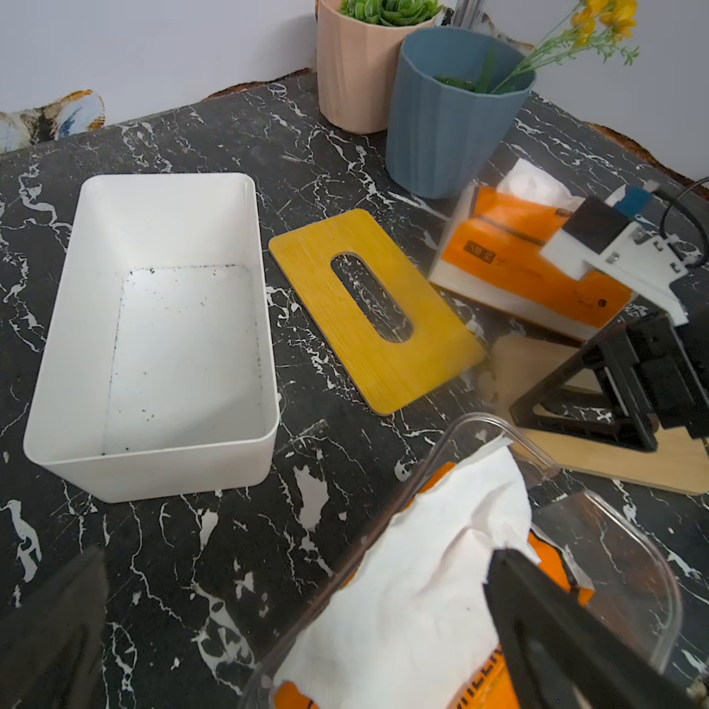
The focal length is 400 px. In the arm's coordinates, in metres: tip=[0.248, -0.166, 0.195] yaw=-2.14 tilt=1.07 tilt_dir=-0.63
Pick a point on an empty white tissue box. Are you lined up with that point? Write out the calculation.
Empty white tissue box: pixel (178, 344)
Going straight down, the gripper lands at: (274, 610)
Offset right in the image ~ -0.087 m
Offset up in the image ~ 0.179 m
Image right, in the arm's axes = (cos(yaw), sin(yaw)) = (cos(-2.14), sin(-2.14)) = (-0.539, -0.842)
Image up, in the arm's axes = (-sin(yaw), cos(yaw)) = (0.842, -0.539)
Move = offset right * image right + offset up * image up = -0.087 * (-0.539, -0.842) + 0.179 * (0.842, -0.539) = (0.198, -0.023) m
New position = tip + move = (0.248, -0.166) + (0.198, -0.023) = (0.446, -0.189) m
Distance to move = sqrt(0.198**2 + (-0.023)**2) = 0.199 m
Lined up (within 0.02 m)? 0.199 >= 0.02, so no
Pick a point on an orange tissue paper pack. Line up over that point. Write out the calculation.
Orange tissue paper pack: pixel (416, 582)
Going straight down, the gripper lands at: (274, 610)
Offset right in the image ~ 0.059 m
Offset up in the image ~ 0.006 m
Image right, in the arm's axes = (cos(yaw), sin(yaw)) = (cos(-2.14), sin(-2.14)) = (-0.539, -0.842)
Image up, in the arm's axes = (-sin(yaw), cos(yaw)) = (0.842, -0.539)
Move = offset right * image right + offset up * image up = 0.059 * (-0.539, -0.842) + 0.006 * (0.842, -0.539) = (-0.027, -0.053) m
New position = tip + move = (0.248, -0.166) + (-0.027, -0.053) = (0.221, -0.219) m
Distance to move = sqrt((-0.027)**2 + (-0.053)**2) = 0.059 m
Lined up before the move (within 0.02 m)? 0.059 >= 0.02, so no
